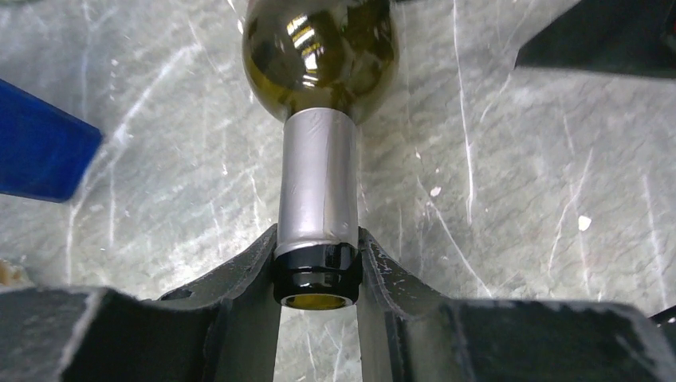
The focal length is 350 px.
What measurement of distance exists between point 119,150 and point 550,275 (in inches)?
12.64

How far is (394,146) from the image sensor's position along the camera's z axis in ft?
0.82

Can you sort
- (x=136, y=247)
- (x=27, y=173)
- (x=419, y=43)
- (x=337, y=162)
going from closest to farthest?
(x=337, y=162), (x=27, y=173), (x=136, y=247), (x=419, y=43)

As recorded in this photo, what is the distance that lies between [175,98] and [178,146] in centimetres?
3.8

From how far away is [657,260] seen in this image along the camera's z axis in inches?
9.28

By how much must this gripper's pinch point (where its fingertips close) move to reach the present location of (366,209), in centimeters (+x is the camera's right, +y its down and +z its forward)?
(2.7, -0.6, 9.4)

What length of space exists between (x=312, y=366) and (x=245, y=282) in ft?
0.56

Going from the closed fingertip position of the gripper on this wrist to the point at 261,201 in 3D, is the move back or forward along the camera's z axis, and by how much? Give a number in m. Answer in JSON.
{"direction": "forward", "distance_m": 0.096}

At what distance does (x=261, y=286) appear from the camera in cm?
8.4

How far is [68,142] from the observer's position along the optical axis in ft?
0.75

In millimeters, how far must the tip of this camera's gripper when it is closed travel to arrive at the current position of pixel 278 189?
106

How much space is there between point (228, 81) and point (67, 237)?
0.16 meters

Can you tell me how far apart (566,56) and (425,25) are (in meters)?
0.12

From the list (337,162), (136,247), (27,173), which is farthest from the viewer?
(136,247)

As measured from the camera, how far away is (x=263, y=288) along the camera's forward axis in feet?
0.28

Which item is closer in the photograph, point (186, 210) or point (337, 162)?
point (337, 162)

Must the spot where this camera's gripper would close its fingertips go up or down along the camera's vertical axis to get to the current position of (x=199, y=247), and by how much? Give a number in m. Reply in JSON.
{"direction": "down", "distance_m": 0.020}

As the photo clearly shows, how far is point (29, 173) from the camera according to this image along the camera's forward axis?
0.21 meters

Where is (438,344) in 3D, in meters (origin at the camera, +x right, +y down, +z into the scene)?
(0.012, 0.017, 0.039)

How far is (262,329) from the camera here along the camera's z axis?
87mm

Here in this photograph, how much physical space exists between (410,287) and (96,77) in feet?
0.97

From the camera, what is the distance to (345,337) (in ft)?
0.75

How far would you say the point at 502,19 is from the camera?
10.58 inches

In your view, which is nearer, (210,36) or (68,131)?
(68,131)

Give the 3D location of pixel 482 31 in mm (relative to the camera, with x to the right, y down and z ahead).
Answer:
(114, -127, 267)

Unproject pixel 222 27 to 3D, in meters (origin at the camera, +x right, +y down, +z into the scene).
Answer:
(-0.091, -0.131, 0.269)

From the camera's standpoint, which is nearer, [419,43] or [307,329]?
[307,329]
